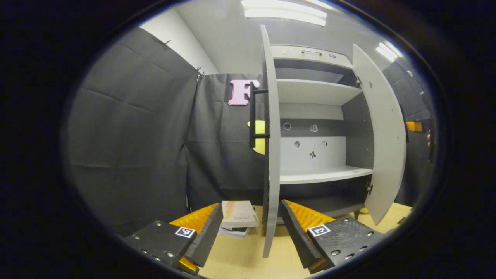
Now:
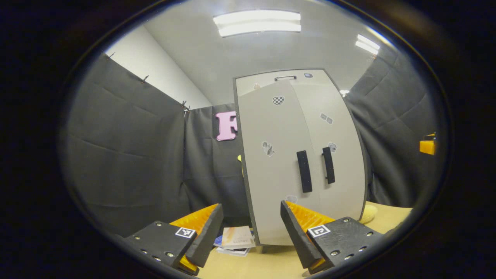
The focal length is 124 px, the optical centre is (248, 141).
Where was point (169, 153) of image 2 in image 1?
[176, 112]
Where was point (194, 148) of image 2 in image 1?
[203, 110]
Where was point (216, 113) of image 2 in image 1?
[231, 80]
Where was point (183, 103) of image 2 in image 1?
[197, 68]
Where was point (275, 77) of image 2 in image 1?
[302, 50]
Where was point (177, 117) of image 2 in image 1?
[190, 80]
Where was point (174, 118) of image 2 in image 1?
[186, 80]
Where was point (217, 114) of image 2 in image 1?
[231, 81]
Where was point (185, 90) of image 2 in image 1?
[198, 58]
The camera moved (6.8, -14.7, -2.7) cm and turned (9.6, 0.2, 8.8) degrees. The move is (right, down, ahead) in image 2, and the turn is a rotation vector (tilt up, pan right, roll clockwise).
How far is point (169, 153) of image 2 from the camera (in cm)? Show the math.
Match in image 1: (176, 112)
Lens distortion: too large to triangulate
Depth ~ 91.3 cm
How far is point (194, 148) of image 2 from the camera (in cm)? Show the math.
Match in image 1: (203, 110)
Lens distortion: too large to triangulate
Depth ~ 108.9 cm
